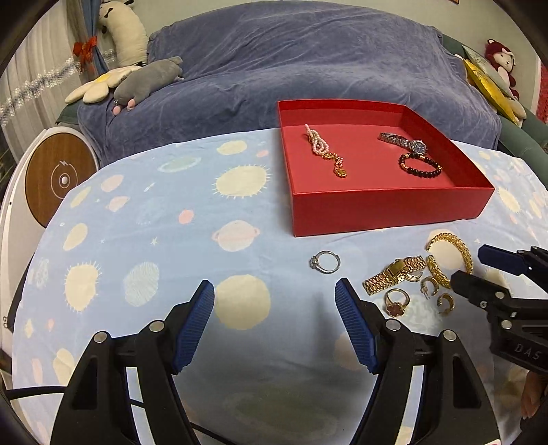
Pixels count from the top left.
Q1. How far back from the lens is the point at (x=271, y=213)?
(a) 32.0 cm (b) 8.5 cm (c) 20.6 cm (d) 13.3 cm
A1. c

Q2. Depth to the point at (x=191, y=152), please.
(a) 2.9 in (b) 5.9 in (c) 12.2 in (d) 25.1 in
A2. c

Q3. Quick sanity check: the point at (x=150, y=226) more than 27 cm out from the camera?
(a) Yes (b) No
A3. b

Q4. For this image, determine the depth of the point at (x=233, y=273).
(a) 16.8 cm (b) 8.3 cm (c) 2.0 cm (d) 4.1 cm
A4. a

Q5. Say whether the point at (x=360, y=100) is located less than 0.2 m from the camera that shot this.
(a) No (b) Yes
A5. a

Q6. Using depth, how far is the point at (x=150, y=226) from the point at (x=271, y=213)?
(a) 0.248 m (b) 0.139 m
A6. b

